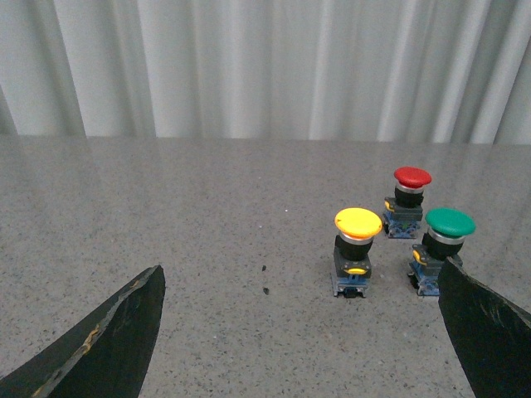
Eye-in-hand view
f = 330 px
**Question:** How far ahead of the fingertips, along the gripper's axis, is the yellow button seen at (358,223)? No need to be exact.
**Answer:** 15 centimeters.

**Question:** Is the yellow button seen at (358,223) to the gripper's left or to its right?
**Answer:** Right.

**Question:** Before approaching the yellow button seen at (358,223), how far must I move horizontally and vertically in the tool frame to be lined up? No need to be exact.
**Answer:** 7 centimeters right and 8 centimeters down.

